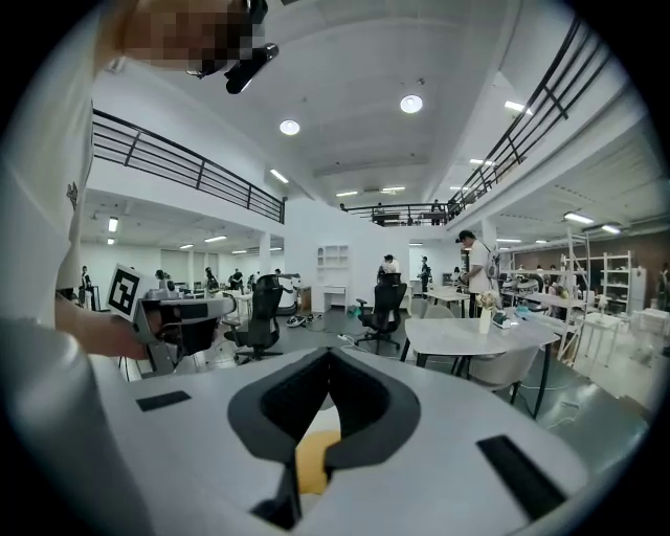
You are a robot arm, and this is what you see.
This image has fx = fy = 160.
(1) Is the spot at pixel (x=294, y=201) or is the round counter near (x=472, y=336) the farther one from the camera?
Solution: spot at pixel (x=294, y=201)
(2) Which one is more in the foreground, the spot at pixel (x=381, y=156) or the spot at pixel (x=331, y=264)?
Solution: spot at pixel (x=331, y=264)
(3) If I'm looking through this camera, how far away is the spot at pixel (x=384, y=311) (metres)? Number only.
Solution: 2.04
(4) Give me the depth of the spot at pixel (x=424, y=277). In metres, please. Number only.
Solution: 5.57
(5) Which is at a greater distance from the camera, the spot at pixel (x=316, y=181) or the spot at pixel (x=354, y=311)?
Solution: spot at pixel (x=316, y=181)
(6) Measure the straight-line distance from the round counter near (x=472, y=336) to the spot at pixel (x=354, y=311). In metres, please. Number only.
Solution: 3.44
